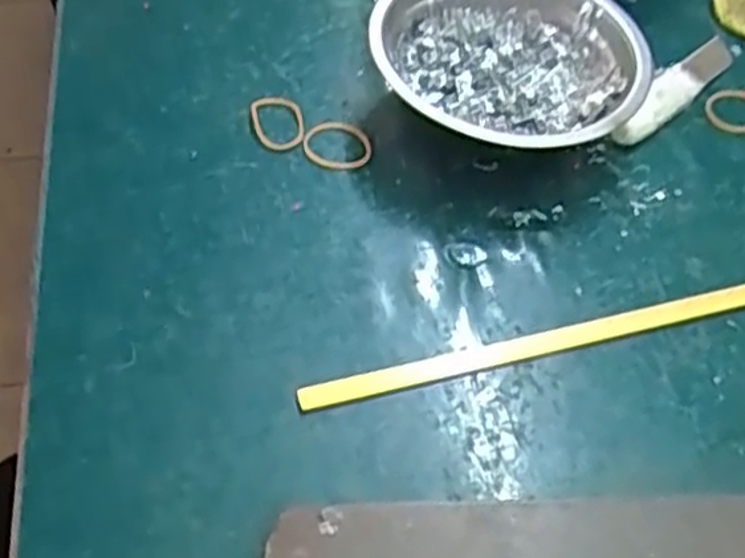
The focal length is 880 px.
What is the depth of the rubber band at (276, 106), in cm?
41.6
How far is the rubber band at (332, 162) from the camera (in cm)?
41.0
